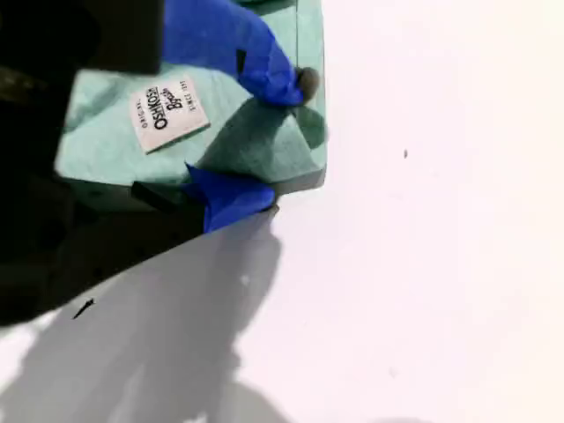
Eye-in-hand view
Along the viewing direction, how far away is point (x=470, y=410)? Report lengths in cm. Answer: about 8.1 cm
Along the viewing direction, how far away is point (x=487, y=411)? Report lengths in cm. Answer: about 8.0 cm
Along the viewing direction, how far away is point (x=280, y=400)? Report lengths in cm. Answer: about 9.1 cm
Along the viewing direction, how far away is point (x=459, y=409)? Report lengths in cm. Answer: about 8.1 cm
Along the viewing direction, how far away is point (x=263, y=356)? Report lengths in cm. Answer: about 9.6 cm
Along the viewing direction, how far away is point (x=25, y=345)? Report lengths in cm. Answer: about 11.4 cm
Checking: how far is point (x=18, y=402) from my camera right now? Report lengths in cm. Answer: about 10.9 cm
